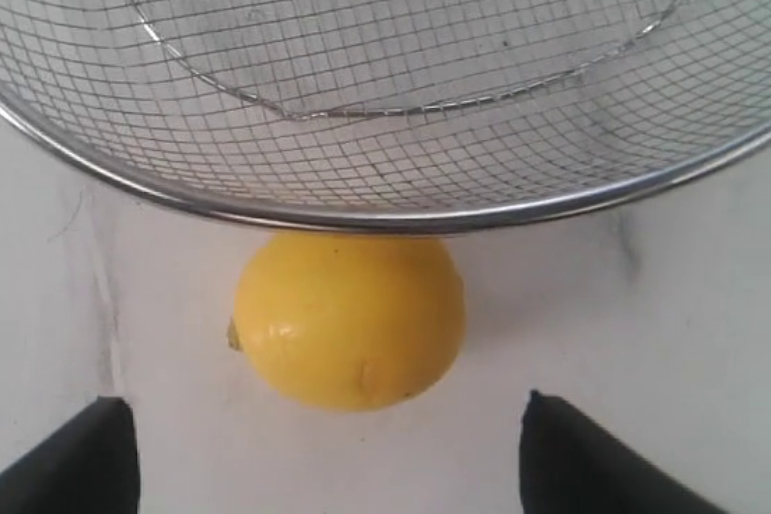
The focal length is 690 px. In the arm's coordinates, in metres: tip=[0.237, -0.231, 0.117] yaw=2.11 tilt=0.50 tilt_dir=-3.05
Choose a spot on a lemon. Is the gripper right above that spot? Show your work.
Lemon: at (349, 324)
Where the gripper would land: (253, 390)
Error right in the picture ≈ 0.016 m
Error up in the picture ≈ 0.022 m
Picture right, in the arm's axes = (cos(yaw), sin(yaw)) = (cos(2.11), sin(2.11)) = (-0.513, 0.858)
Picture up, in the arm's axes = (-sin(yaw), cos(yaw)) = (-0.858, -0.513)
Move = error right × picture right + error up × picture up = 0.016 × (-0.513, 0.858) + 0.022 × (-0.858, -0.513) = (-0.027, 0.002) m
Goal = tip + move = (0.237, -0.231) + (-0.027, 0.002) = (0.210, -0.229) m
Distance to move = √((-0.027)² + 0.002²) = 0.027 m
Lined up (within 0.02 m)? 0.027 ≥ 0.02, so no
